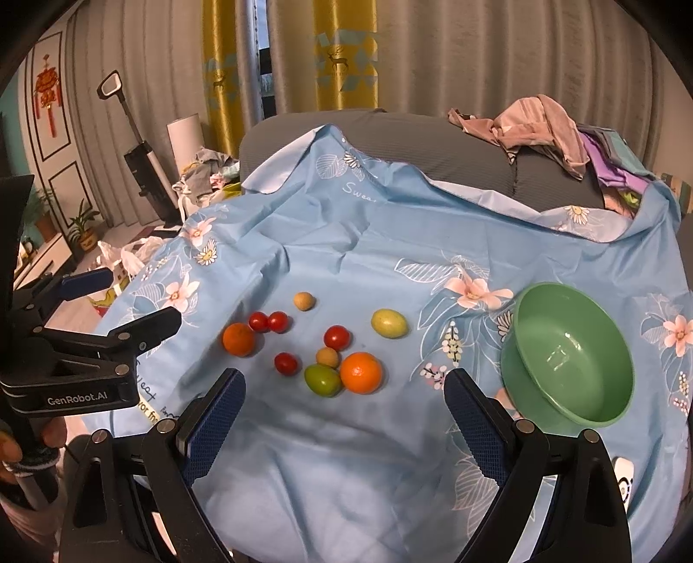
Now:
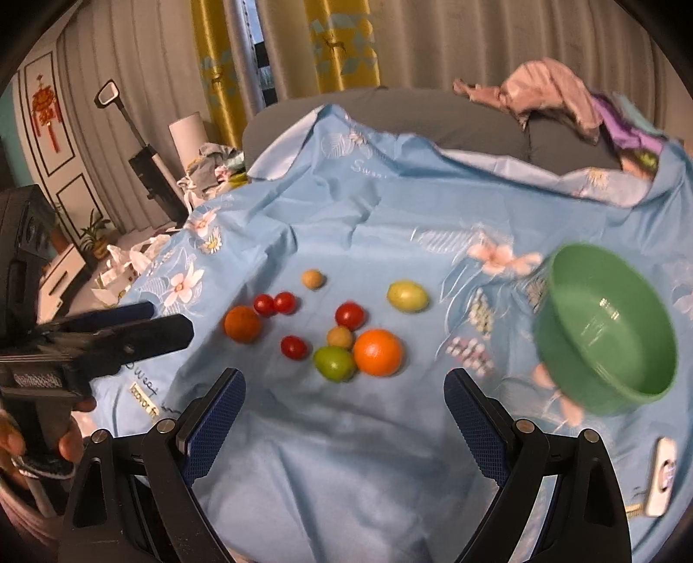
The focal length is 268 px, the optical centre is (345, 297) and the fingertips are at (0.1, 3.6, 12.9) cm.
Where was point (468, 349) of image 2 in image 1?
[439, 374]
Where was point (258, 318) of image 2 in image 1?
[253, 334]
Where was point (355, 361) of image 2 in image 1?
[341, 379]
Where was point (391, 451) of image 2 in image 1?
[372, 458]
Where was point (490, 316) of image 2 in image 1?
[459, 346]
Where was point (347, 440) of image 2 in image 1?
[334, 447]
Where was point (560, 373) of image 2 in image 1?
[519, 397]
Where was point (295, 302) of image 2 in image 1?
[287, 321]
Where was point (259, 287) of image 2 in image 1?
[254, 305]
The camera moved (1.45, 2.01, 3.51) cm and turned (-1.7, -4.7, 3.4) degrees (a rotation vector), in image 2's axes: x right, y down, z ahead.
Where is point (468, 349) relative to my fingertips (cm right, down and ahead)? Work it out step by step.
Same point in image 1: (439, 374)
Lens distortion: too large to triangulate
Depth ≈ 21.9 cm
Right of the camera ≈ 11.1 cm
Down from the camera ≈ 4.7 cm
From the fingertips = (right, down, depth) − fingertips = (11.1, 4.7, 21.9) − (0.1, 3.6, 12.9) = (11.0, 1.1, 9.0) cm
Would the fingertips close on that exact spot? no
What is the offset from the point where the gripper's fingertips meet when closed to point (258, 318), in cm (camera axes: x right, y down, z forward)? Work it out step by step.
Same point in image 1: (253, 334)
Lens distortion: small
Corrected for the turn = (253, 334) rotated by (1.7, 4.7, -3.4) degrees = (279, 330)
Shift in x = 279 − 258 = 21 px
Pixels from centre = 279 − 345 = -66 px
Depth = (focal length × move right − pixels from centre × move ahead) / shift = (268 × 1.45 − (-66) × 3.51) / 21 = (388.6 − (-231.66)) / 21 = 620.26 / 21 = 29.5 cm
Right of the camera ≈ -10.0 cm
Down from the camera ≈ 2.5 cm
From the fingertips = (right, down, depth) − fingertips = (-10.0, 2.5, 29.5) − (0.1, 3.6, 12.9) = (-10.1, -1.1, 16.6) cm
Would the fingertips close on that exact spot? no
